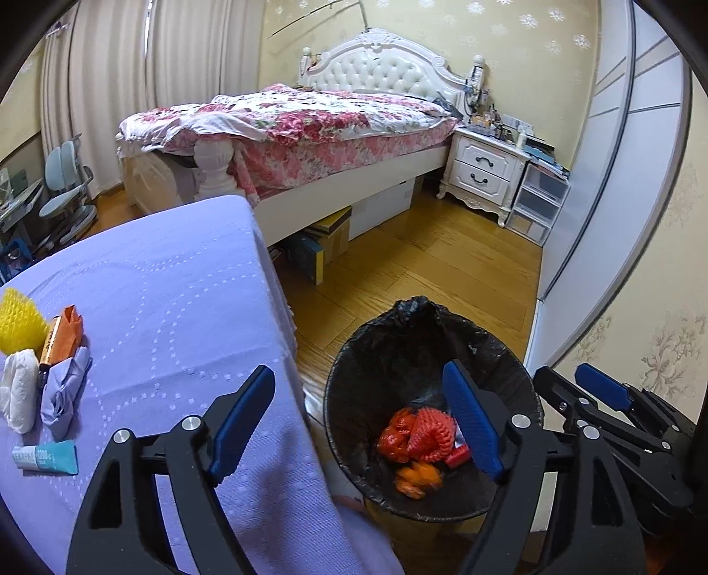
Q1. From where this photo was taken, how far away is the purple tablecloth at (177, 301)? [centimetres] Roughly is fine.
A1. 18

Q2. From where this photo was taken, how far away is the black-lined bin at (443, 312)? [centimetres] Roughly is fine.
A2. 36

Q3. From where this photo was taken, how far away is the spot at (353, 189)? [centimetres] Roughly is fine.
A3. 102

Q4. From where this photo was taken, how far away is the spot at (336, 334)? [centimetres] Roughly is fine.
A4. 90

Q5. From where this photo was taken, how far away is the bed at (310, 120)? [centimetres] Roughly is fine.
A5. 65

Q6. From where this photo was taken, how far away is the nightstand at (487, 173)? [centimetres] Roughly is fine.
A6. 149

